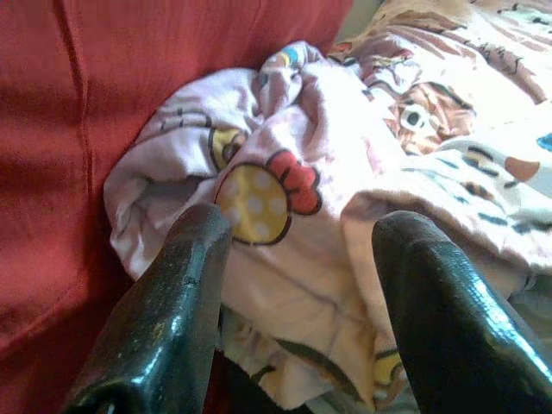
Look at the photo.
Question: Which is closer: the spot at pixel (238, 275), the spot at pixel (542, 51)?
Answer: the spot at pixel (238, 275)

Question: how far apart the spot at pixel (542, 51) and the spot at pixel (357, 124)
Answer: 63.8 centimetres

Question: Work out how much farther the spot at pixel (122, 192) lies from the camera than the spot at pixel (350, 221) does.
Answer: 5.6 centimetres

